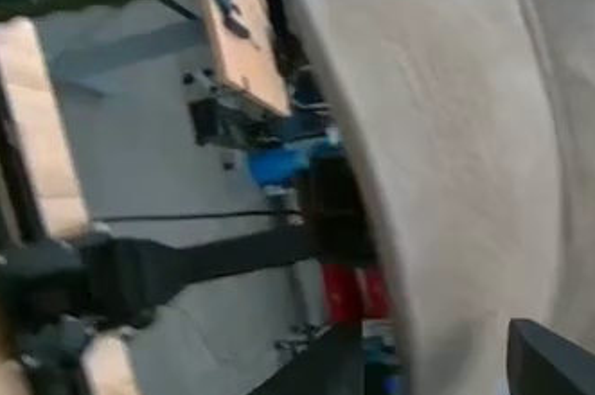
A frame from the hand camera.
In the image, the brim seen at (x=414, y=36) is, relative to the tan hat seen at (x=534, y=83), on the left.
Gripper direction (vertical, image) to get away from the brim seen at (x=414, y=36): down.
